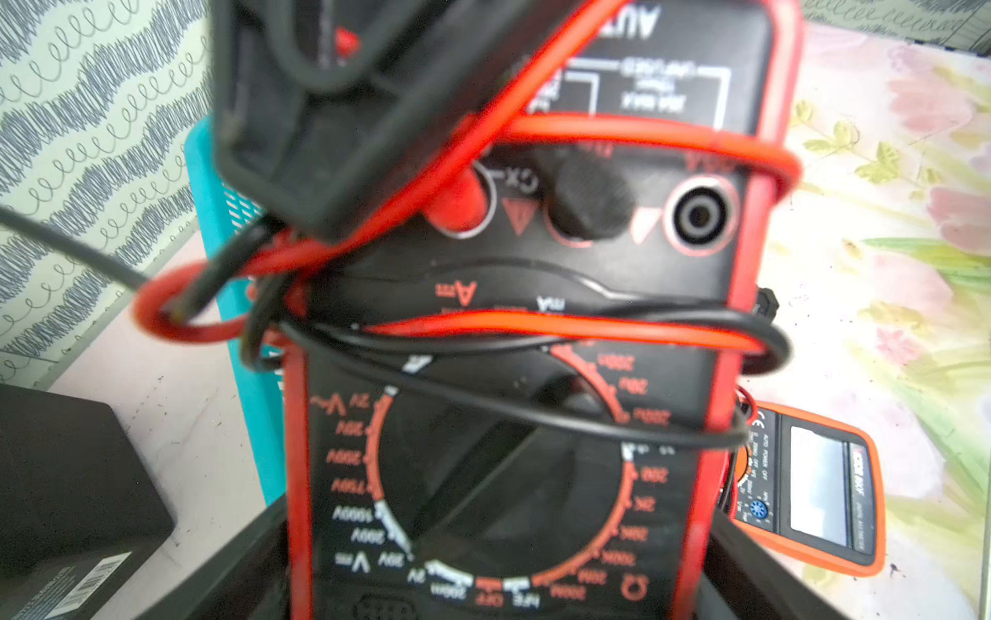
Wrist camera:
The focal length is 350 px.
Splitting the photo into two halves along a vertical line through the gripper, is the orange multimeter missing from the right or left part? left
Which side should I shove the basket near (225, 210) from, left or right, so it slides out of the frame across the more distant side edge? left
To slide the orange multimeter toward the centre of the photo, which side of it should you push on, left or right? right
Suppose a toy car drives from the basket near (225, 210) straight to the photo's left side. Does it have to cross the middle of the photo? no
